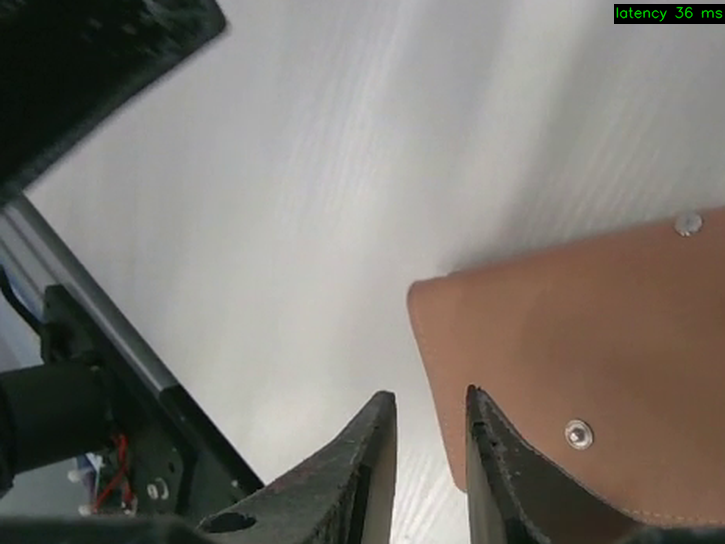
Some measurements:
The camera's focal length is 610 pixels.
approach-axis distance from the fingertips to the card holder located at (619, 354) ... 2.0 cm
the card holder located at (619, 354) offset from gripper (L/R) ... 5.1 cm to the right
